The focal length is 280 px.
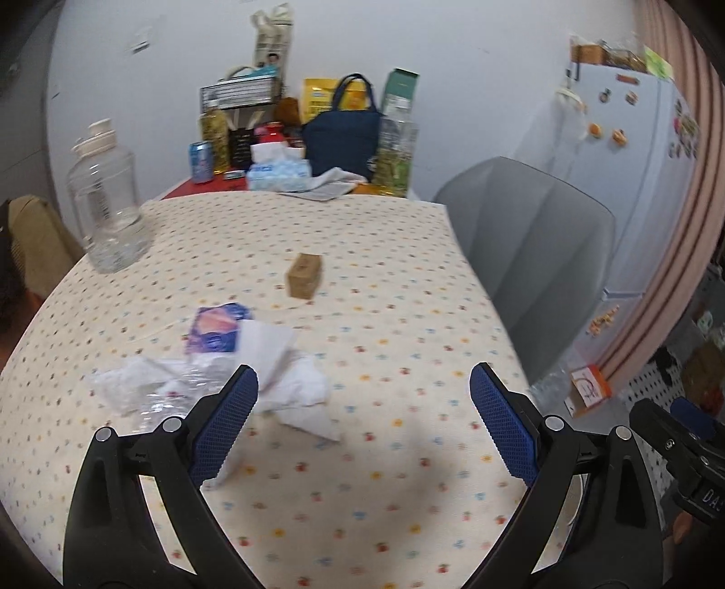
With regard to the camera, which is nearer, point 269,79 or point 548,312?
point 548,312

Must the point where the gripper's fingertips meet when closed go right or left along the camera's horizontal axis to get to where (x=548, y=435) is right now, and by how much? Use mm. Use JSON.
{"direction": "right", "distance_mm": 54}

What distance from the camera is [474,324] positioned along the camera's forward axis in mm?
304

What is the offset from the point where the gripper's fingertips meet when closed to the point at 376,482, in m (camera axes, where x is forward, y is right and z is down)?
(0.031, 0.010, 0.101)

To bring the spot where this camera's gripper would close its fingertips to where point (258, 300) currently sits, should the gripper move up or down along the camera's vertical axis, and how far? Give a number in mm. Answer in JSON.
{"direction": "up", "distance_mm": 23}

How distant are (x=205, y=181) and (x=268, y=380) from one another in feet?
2.22

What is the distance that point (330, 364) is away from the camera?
242 millimetres

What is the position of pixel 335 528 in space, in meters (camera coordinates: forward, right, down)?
(0.131, -0.017, 0.155)

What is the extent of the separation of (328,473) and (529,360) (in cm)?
51.0

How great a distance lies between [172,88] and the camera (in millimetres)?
665

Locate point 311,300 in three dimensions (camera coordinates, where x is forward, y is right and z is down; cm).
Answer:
(30.6, -5.6, 1.2)

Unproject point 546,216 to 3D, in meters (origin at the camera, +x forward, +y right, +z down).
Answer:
(0.528, 0.426, -0.169)

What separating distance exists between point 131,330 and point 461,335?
0.37 m

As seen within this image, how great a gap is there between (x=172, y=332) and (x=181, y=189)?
55.7 centimetres

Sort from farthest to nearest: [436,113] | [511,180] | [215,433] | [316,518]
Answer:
[436,113]
[511,180]
[316,518]
[215,433]

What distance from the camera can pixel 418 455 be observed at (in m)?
0.18

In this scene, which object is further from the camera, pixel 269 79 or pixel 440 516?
pixel 269 79

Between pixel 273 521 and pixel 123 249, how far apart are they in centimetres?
40.7

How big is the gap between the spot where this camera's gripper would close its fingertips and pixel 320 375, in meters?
0.09

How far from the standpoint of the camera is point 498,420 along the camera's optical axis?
82 mm

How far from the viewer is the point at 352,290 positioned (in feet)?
1.08

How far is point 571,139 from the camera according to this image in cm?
75.3

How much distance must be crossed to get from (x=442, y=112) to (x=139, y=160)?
1260 millimetres

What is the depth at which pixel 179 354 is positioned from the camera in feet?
0.73

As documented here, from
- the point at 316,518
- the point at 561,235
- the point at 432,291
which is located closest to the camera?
the point at 316,518

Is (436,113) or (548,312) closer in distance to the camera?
(548,312)

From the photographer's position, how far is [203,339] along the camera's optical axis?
0.21 meters
